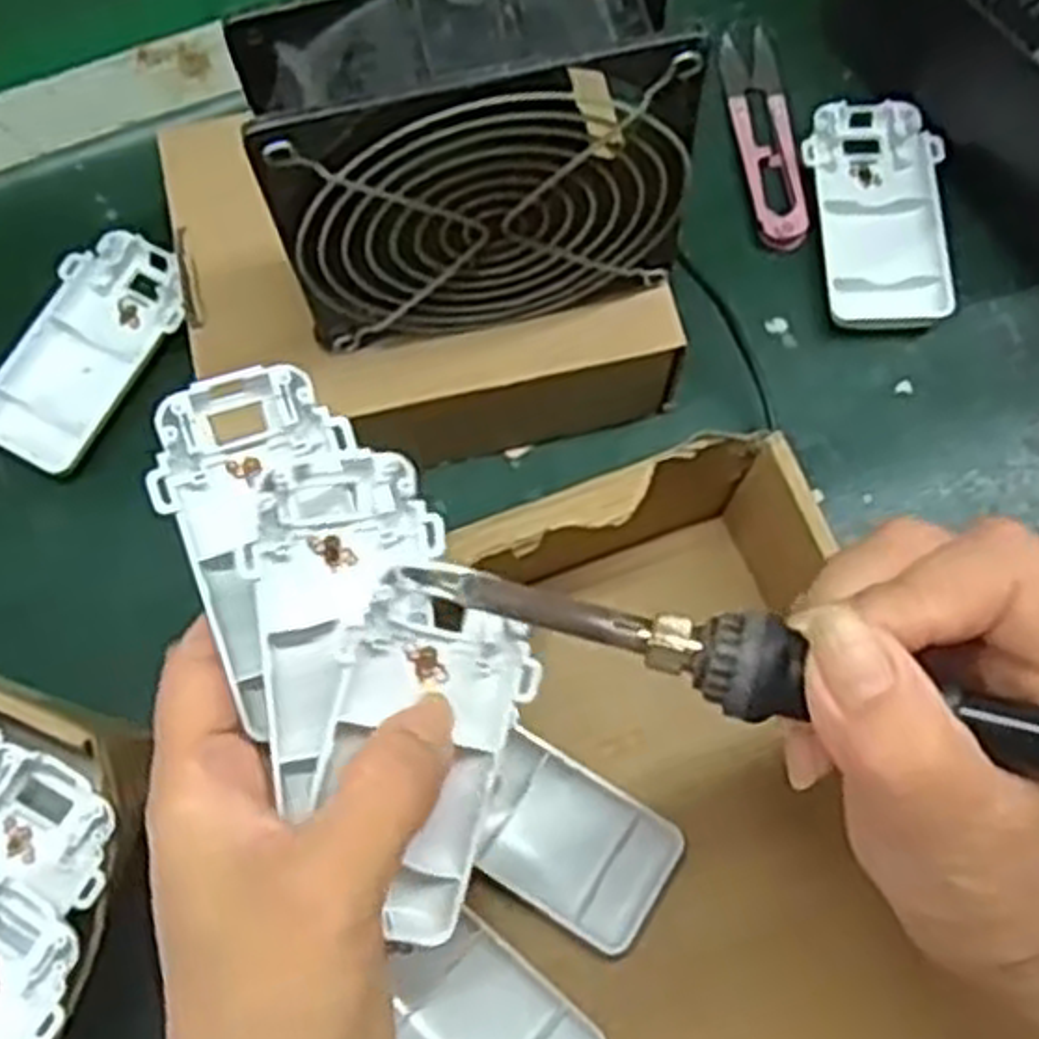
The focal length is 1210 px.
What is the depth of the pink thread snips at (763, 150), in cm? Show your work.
Edge pixels: (738, 26), (794, 250)
True size ≈ 9.3 cm
Size in pixels = √((794 − 738)² + (250 − 26)²) = 231 px
Distance = focal length × true size / size in pixels = 1210 × 9.3 / 231 = 48.7 cm
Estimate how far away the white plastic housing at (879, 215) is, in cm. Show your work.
Edge pixels: (869, 102), (887, 332)
True size ≈ 9.0 cm
Size in pixels = √((887 − 869)² + (332 − 102)²) = 231 px
Distance = focal length × true size / size in pixels = 1210 × 9.0 / 231 = 47.1 cm
